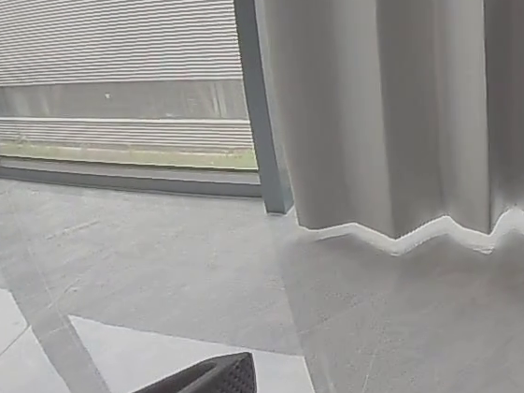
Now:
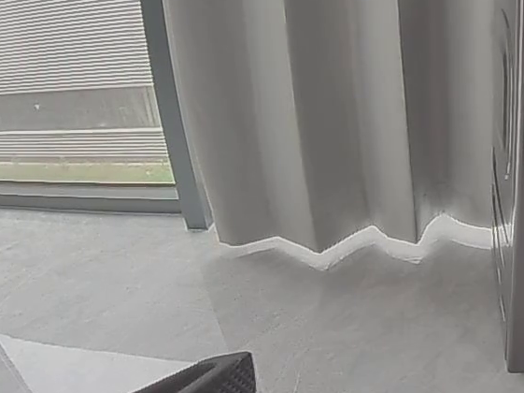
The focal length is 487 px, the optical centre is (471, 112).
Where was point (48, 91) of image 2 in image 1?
[133, 77]
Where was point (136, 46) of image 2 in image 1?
[213, 40]
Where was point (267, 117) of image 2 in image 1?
[352, 108]
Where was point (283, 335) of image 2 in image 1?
[359, 315]
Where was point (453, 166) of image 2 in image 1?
out of view
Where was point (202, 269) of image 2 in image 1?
[279, 251]
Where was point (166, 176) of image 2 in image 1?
[249, 162]
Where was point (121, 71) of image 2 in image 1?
[194, 63]
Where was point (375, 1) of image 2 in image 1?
[461, 0]
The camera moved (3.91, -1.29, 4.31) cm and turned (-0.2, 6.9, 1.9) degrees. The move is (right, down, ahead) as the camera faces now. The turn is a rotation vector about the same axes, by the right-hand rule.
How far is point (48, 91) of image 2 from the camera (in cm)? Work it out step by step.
In image 1: (133, 77)
Lens distortion: too large to triangulate
Estimated depth ≈ 121.7 cm
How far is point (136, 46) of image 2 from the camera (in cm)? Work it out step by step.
In image 1: (213, 40)
Lens distortion: too large to triangulate
Estimated depth ≈ 116.3 cm
